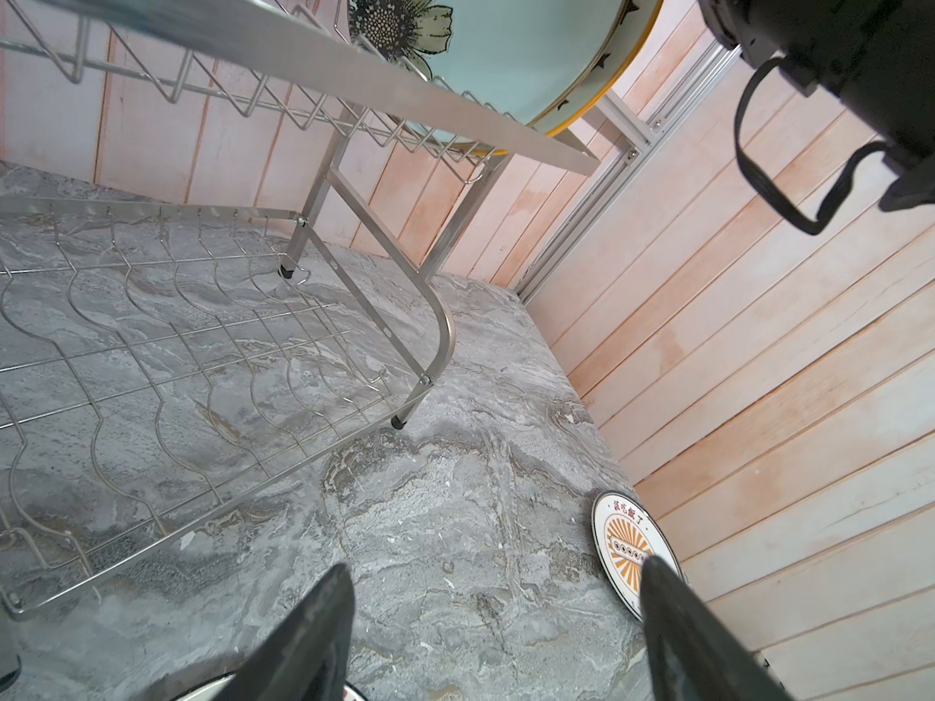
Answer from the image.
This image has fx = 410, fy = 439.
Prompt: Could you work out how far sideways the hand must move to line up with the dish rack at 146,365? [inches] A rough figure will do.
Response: left by 12 inches

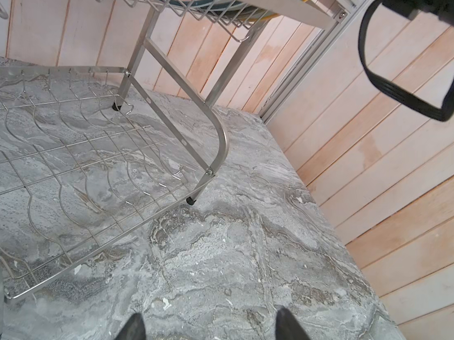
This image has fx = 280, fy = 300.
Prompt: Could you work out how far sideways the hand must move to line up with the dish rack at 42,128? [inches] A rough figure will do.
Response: left by 10 inches

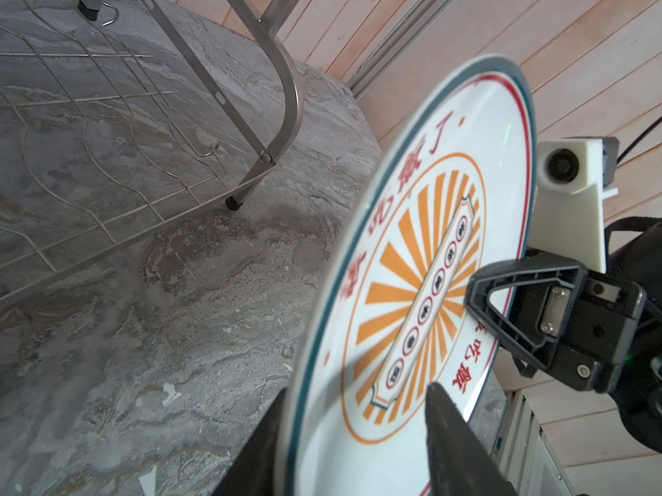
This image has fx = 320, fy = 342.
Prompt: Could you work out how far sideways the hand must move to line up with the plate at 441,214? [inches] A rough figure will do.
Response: right by 1 inch

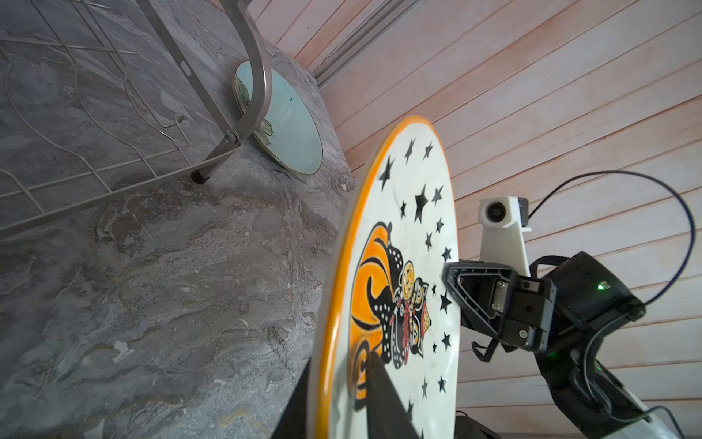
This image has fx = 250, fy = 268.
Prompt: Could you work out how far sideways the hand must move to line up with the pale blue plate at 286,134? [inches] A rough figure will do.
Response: left by 4 inches

